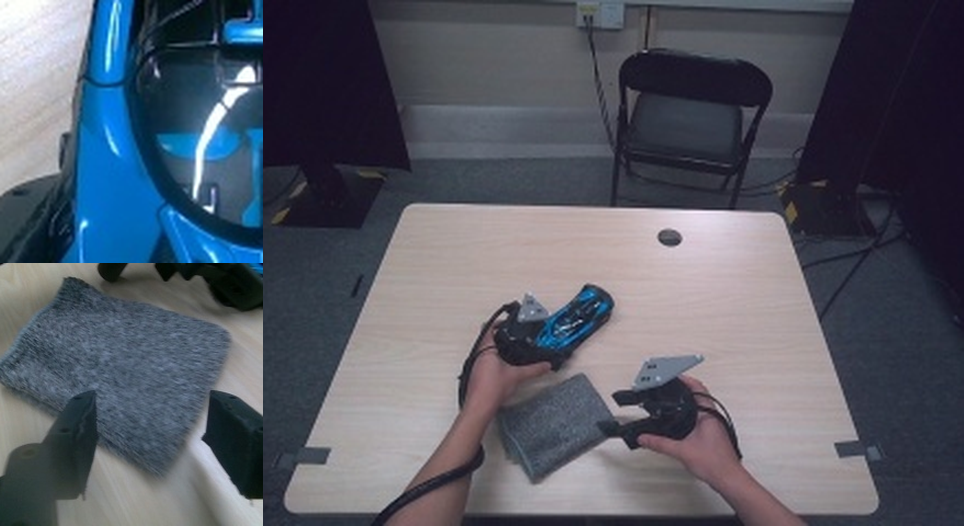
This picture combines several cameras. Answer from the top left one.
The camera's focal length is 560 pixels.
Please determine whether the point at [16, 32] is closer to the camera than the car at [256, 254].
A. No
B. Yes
A
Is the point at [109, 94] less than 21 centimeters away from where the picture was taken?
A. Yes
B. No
A
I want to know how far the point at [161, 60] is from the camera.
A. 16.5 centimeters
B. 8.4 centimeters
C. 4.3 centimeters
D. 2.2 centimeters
B
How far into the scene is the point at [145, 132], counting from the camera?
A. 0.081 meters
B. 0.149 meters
A
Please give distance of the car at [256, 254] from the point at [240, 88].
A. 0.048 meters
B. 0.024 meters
B
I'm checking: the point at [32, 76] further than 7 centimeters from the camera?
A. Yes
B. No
A
